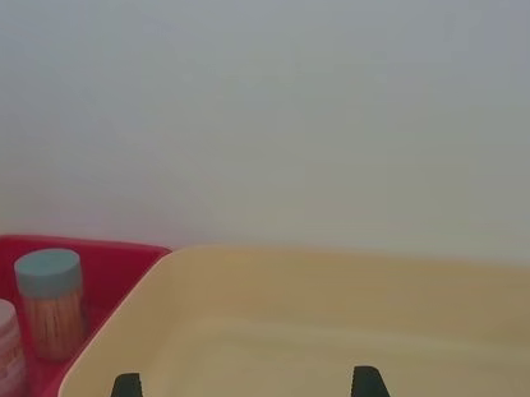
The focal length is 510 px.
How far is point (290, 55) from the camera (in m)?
0.380
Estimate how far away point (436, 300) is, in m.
0.417
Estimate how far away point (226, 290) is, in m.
0.450
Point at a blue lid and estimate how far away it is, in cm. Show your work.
Location: (49, 275)
Edges: (15, 273), (81, 273)
Apparent size = 81 - 15 = 66 px
Actual size ≈ 4.7 cm
Depth = focal length × actual size / apparent size = 510 × 4.7 / 66 = 36.3 cm
